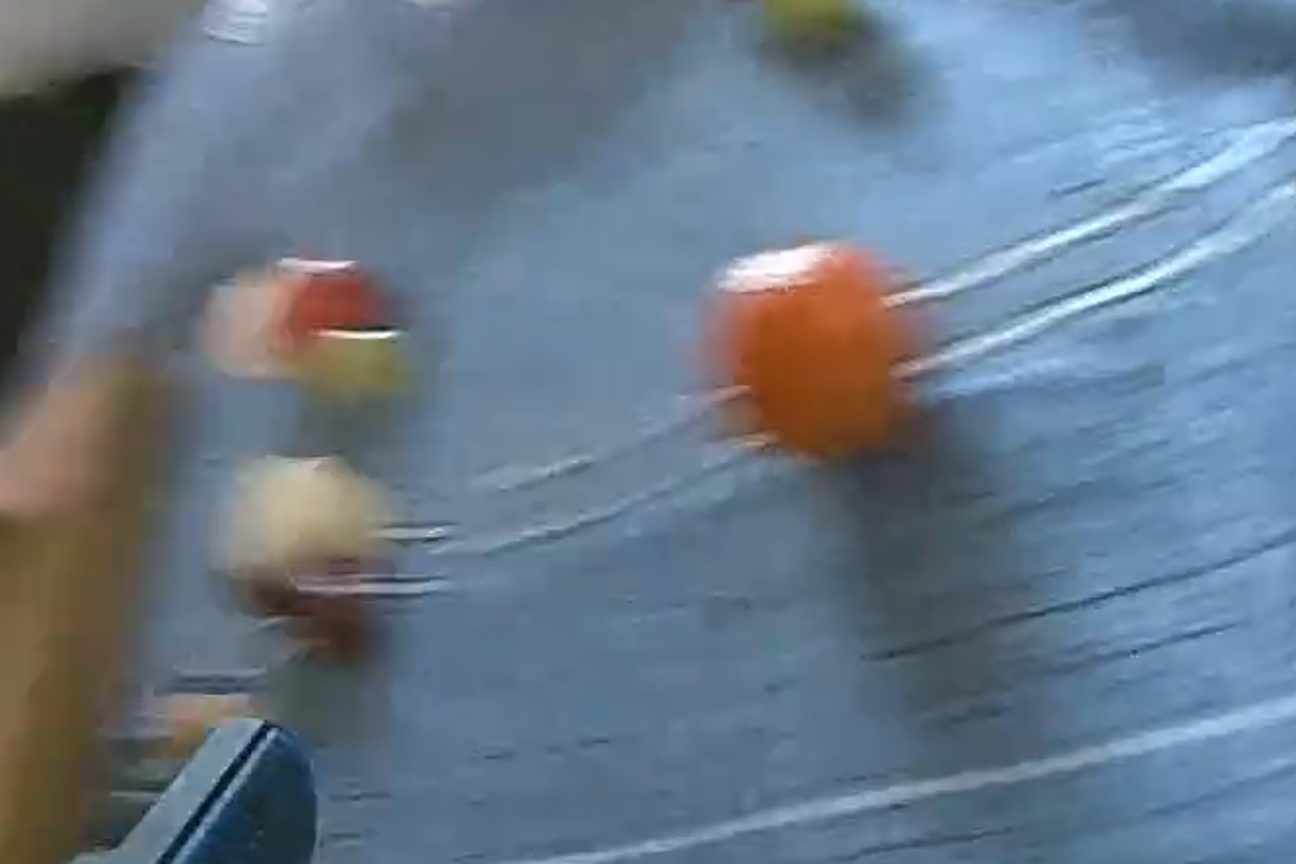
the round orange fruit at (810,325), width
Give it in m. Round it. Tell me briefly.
0.03 m or so.
